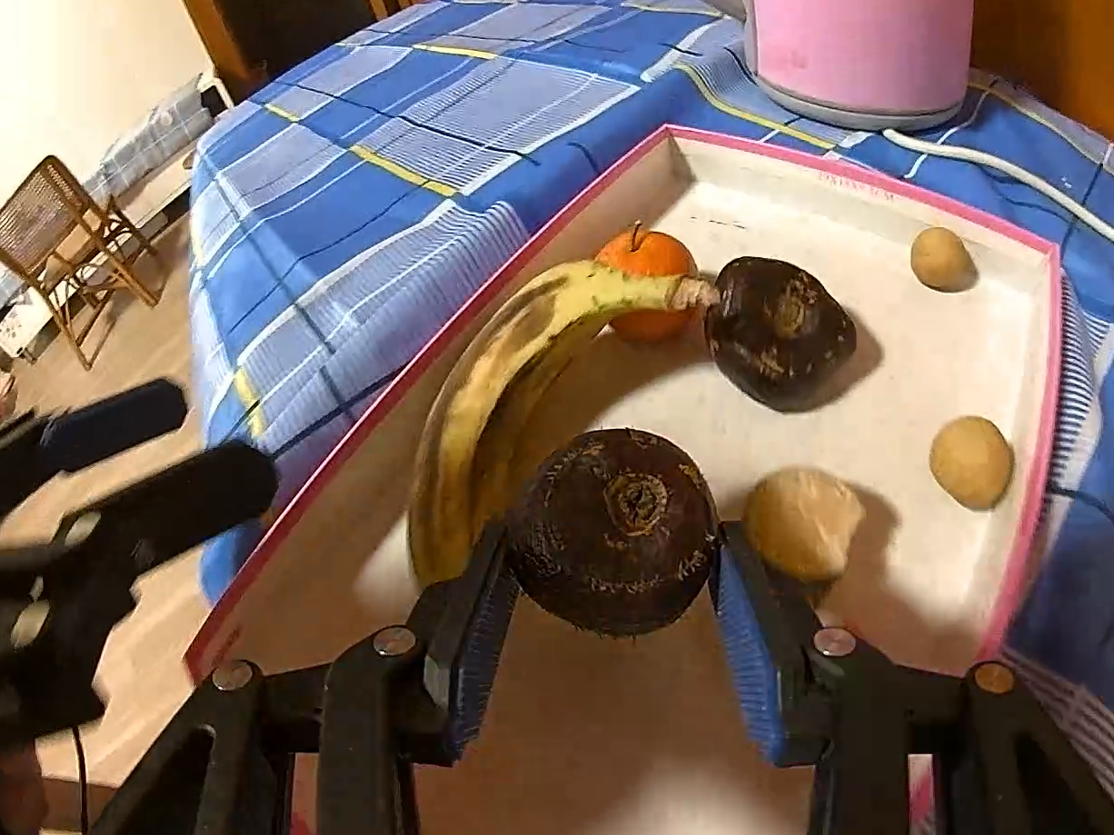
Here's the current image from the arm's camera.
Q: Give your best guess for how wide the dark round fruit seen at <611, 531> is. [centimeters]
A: 4.1 centimetres.
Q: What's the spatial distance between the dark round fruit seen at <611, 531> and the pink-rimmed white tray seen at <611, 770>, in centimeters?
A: 7.6 centimetres.
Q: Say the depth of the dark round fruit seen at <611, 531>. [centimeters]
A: 10.7 centimetres.
